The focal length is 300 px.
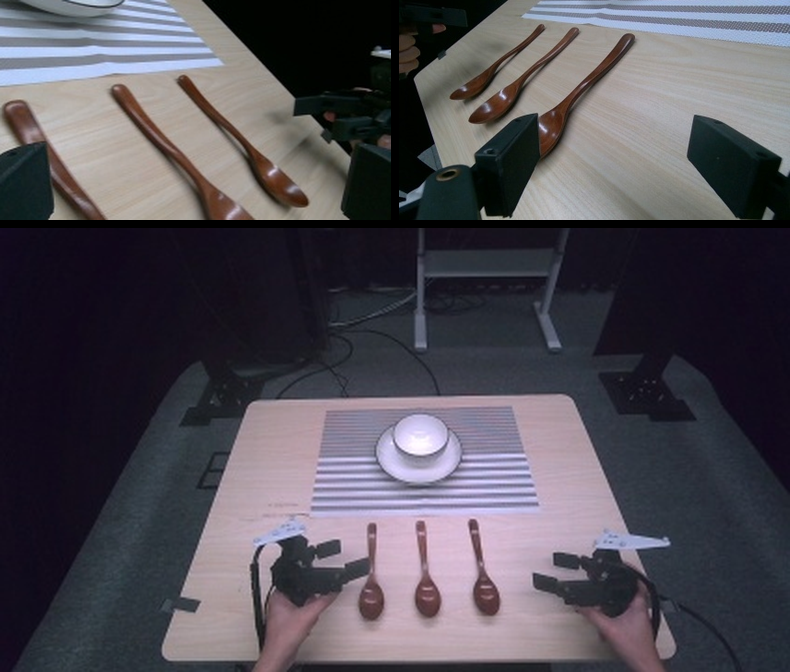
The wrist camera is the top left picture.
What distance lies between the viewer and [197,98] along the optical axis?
0.327 m

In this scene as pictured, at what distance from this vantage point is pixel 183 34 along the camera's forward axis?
440mm

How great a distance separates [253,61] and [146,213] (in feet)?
1.373

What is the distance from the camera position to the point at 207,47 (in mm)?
462

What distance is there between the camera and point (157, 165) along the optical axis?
0.226m

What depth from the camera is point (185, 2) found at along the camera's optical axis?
21.74 inches

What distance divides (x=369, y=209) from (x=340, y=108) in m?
0.345

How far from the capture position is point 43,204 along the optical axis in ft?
0.245

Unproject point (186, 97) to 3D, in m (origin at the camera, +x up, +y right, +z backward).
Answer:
(0.013, -0.010, -0.323)

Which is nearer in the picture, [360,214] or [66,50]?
[360,214]

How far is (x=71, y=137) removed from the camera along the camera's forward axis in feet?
0.634

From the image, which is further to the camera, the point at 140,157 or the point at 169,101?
the point at 169,101

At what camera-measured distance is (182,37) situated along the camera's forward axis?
432 mm

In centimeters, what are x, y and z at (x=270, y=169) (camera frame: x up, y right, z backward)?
(-5.9, 7.4, -29.9)

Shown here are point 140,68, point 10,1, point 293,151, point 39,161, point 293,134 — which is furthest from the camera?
point 293,134

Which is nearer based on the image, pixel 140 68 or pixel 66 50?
pixel 66 50

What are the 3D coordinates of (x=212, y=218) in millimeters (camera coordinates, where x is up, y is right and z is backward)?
(-78, 12, -210)

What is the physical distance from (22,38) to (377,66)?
39.6cm

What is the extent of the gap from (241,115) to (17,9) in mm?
261

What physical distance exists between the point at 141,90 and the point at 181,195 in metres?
0.110

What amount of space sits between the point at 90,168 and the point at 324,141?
409 millimetres

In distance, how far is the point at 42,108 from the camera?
195 millimetres

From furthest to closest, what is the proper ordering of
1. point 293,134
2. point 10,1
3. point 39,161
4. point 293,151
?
point 293,134 > point 293,151 > point 10,1 > point 39,161
